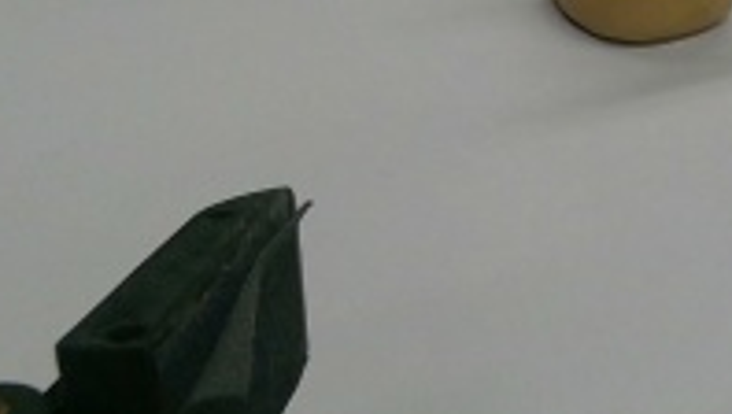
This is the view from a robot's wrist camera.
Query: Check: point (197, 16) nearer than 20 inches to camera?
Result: Yep
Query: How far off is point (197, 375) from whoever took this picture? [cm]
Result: Around 7.4 centimetres.
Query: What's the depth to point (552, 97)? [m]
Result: Approximately 0.289 metres.
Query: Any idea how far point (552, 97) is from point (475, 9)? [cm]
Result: About 7.5 centimetres apart.
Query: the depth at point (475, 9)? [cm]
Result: Depth: 34.5 centimetres.
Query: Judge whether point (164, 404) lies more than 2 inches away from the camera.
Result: Yep
